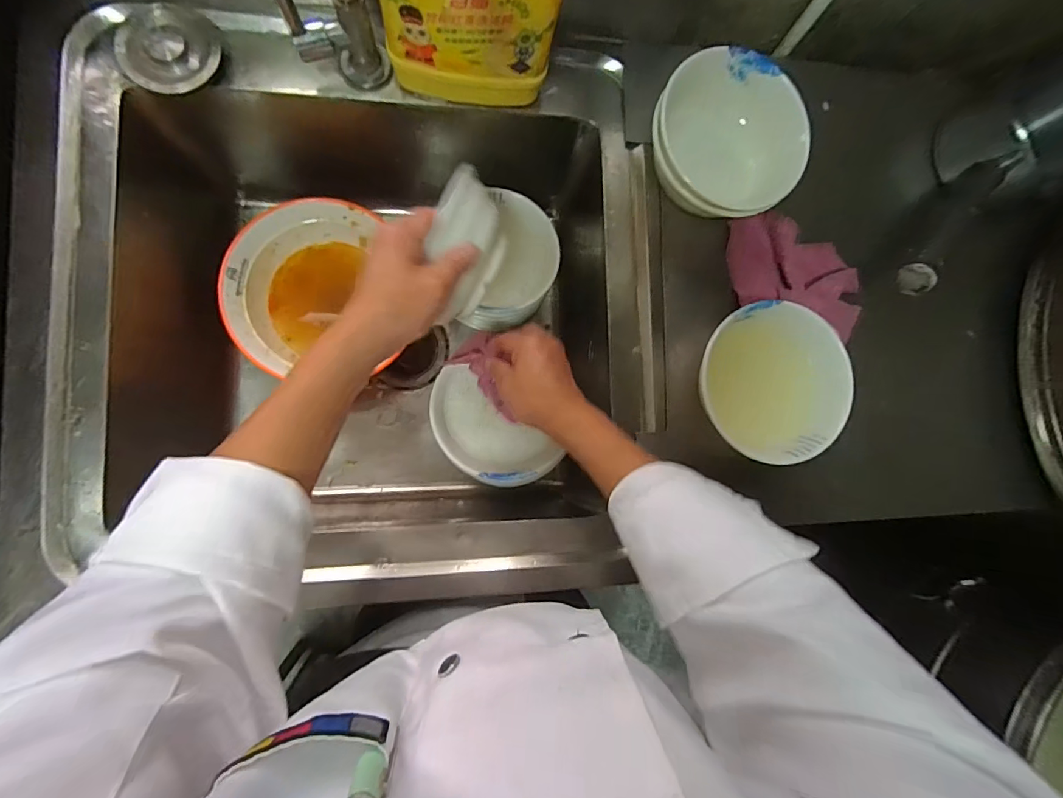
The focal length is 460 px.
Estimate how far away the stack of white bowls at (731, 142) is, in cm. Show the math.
Opposite edges: (731, 47), (731, 218)
Physical span ≈ 16.5 cm
Span in pixels = 218 − 47 = 171 px
Distance from the camera = focal length × physical span ÷ span in pixels = 460 × 16.5 ÷ 171 = 44.4 cm
